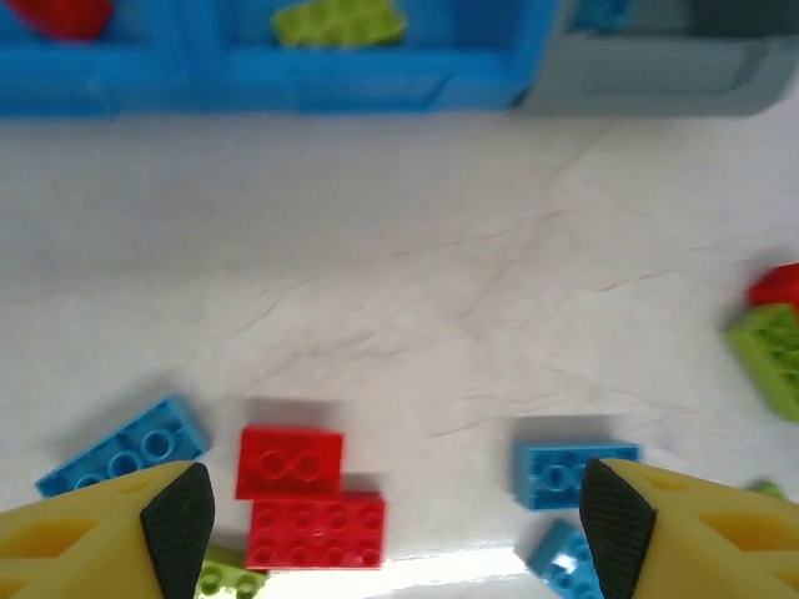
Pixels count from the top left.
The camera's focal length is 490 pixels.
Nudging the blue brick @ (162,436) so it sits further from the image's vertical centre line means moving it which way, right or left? Left.
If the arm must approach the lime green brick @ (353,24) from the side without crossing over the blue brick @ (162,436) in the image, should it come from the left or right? Right.
